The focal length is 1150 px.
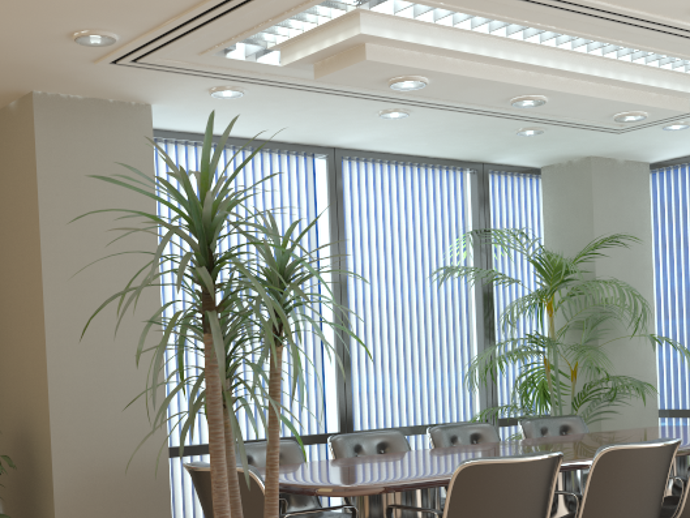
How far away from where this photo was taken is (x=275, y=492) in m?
3.47

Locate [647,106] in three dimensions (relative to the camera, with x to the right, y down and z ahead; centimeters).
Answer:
(191, -95, 739)

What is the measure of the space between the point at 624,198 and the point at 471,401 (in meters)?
2.27

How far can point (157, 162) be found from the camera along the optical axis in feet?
28.0

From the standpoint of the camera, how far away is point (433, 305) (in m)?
9.89

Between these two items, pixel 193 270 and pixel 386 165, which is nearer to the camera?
pixel 193 270

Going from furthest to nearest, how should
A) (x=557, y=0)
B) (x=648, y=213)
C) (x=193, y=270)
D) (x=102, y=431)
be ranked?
(x=648, y=213) > (x=102, y=431) > (x=557, y=0) > (x=193, y=270)

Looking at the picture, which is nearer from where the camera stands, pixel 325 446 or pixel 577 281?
pixel 325 446

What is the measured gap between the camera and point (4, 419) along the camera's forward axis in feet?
24.9

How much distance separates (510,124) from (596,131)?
30.3 inches

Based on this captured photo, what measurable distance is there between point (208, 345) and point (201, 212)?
39cm

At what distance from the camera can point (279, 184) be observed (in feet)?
30.0

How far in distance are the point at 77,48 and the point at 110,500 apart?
108 inches

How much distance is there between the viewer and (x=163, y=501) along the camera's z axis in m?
7.36

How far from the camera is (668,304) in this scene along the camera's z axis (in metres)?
10.6

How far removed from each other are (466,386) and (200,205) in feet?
22.8

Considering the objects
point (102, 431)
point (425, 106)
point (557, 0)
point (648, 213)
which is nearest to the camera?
point (557, 0)

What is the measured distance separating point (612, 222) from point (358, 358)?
8.73ft

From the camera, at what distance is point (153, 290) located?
295 inches

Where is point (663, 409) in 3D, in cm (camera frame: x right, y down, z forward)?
(295, 138, 1051)

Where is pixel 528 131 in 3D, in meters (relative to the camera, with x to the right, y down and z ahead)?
(1.39, -0.96, 8.86)

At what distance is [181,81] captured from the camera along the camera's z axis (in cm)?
708

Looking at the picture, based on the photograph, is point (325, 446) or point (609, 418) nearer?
point (325, 446)
